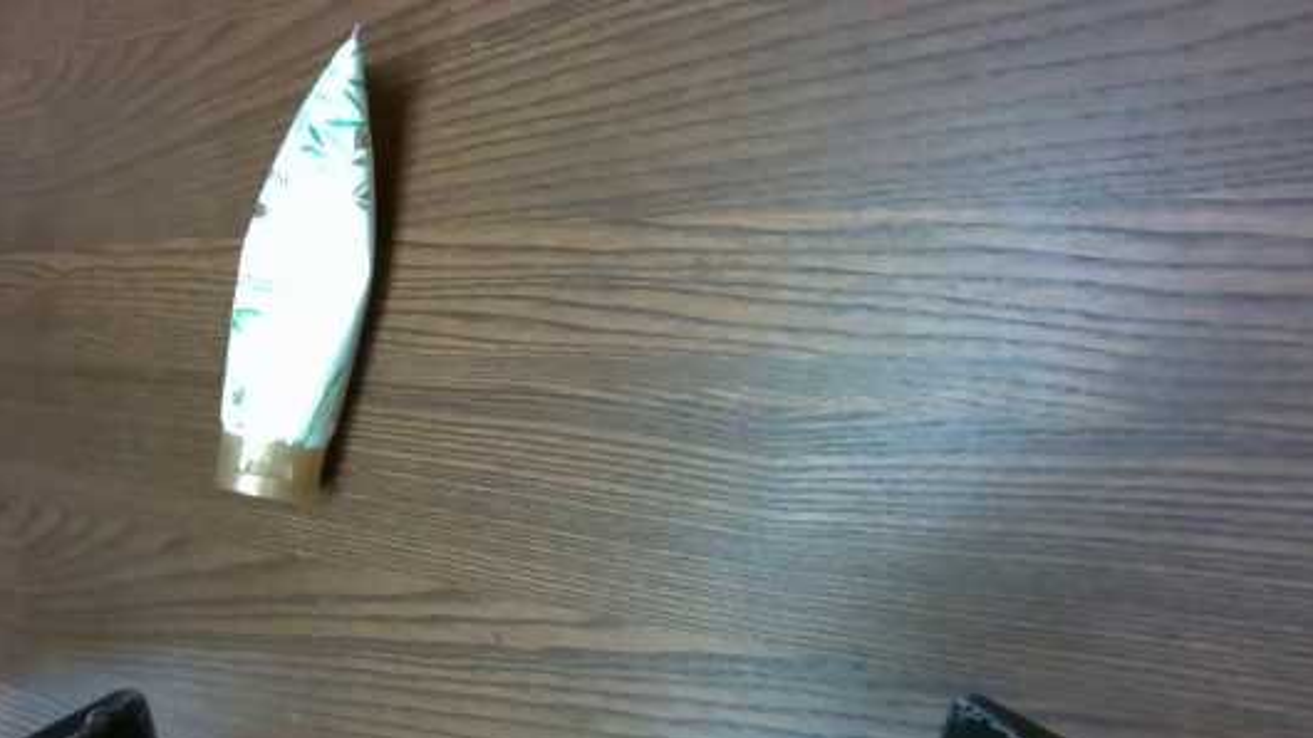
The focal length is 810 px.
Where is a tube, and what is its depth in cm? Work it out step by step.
Pixel: (305, 268)
Edge pixels: (272, 496), (335, 55)
Size in pixels = √((335 − 272)² + (496 − 55)²) = 445 px
True size ≈ 20.0 cm
Distance from the camera = focal length × true size ÷ size in pixels = 810 × 20.0 ÷ 445 = 36.4 cm
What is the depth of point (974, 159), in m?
0.272
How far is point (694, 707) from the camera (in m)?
0.315
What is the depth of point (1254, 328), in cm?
23.8
